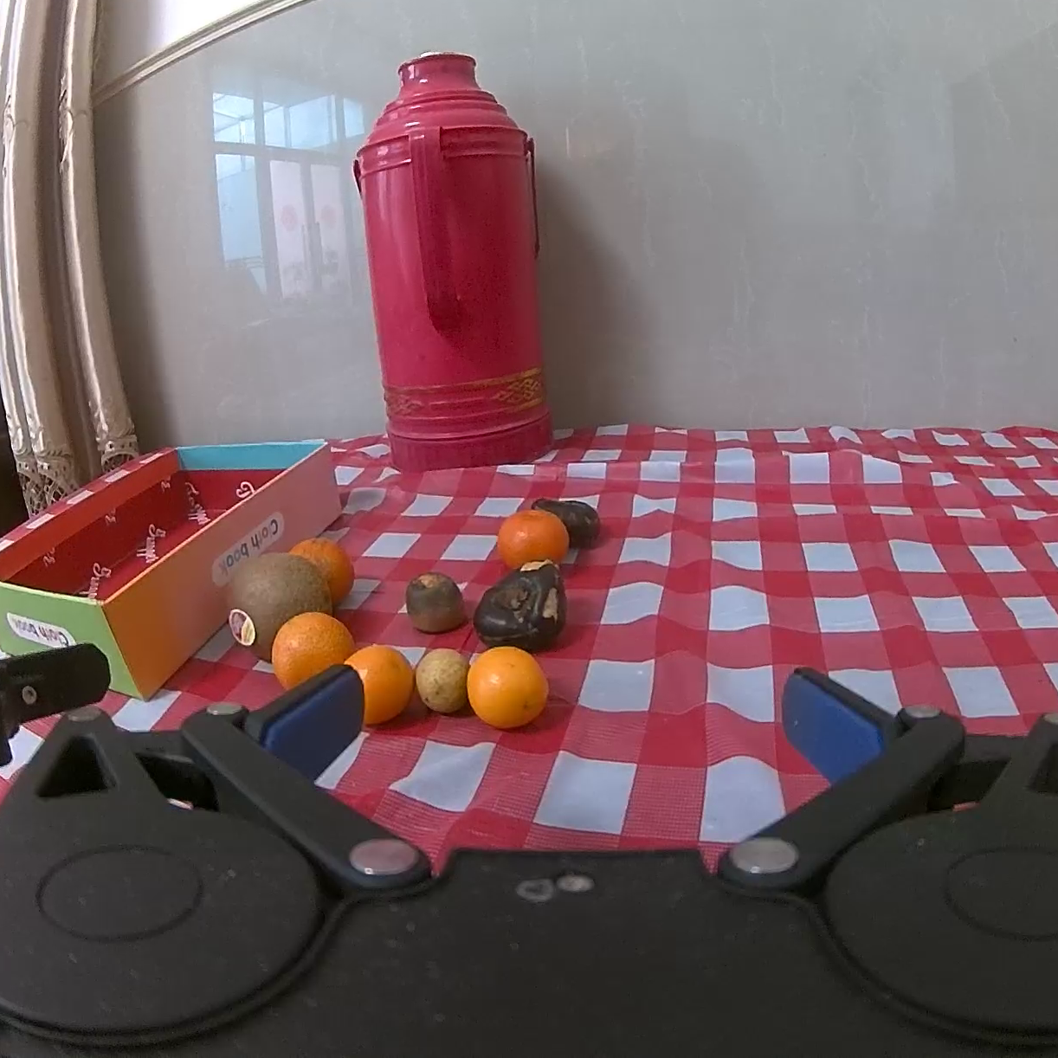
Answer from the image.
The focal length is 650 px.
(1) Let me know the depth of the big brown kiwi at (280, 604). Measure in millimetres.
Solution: About 285 mm.
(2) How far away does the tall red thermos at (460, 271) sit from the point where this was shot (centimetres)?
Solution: About 46.1 cm.
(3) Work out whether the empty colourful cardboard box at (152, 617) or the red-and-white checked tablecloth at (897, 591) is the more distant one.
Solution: The red-and-white checked tablecloth.
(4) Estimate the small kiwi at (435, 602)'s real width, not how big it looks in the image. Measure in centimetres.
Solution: About 3.0 cm.
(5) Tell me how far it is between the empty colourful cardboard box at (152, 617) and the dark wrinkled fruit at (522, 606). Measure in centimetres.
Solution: About 19.0 cm.
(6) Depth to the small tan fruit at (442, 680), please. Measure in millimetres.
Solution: About 252 mm.
